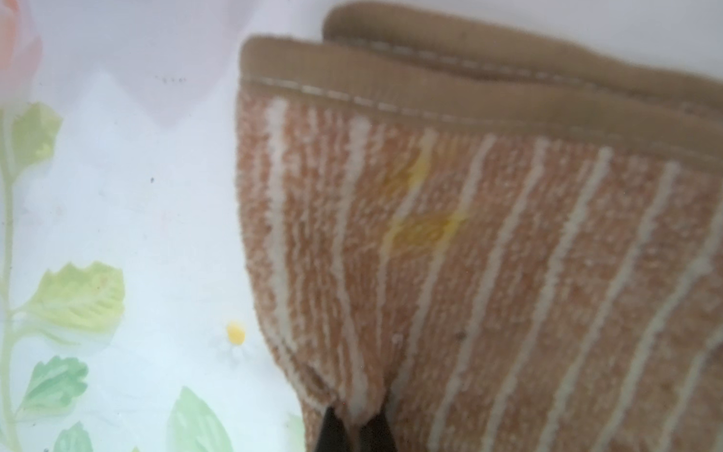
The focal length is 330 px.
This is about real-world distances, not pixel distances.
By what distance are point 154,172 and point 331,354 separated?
84 mm

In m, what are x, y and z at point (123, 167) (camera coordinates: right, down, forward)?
(-0.084, -0.019, 0.111)

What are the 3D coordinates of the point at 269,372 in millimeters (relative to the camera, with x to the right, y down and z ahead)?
(-35, 52, 126)

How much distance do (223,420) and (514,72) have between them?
15.5 cm

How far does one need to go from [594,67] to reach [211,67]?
10.5 centimetres

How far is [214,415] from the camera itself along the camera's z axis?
0.135 meters

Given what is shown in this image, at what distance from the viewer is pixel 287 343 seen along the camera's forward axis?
0.296 feet

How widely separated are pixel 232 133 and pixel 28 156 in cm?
8.2

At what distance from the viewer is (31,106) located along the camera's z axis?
0.110 meters

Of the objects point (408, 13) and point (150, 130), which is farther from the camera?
point (150, 130)

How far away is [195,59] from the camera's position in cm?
9.8

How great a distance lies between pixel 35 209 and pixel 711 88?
213mm

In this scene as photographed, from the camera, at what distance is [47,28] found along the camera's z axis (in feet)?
0.336

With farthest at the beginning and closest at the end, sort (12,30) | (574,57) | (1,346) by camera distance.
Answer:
1. (1,346)
2. (12,30)
3. (574,57)

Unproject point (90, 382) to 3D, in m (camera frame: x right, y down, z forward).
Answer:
(-0.117, 0.063, 0.140)

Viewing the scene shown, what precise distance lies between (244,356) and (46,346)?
0.092m

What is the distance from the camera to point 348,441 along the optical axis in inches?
3.02

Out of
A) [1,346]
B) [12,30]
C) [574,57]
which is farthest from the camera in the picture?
[1,346]

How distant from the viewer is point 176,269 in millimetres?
120

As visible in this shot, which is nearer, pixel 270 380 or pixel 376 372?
pixel 376 372

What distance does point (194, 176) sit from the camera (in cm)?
10.9

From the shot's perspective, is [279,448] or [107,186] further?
[279,448]

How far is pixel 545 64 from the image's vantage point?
80mm
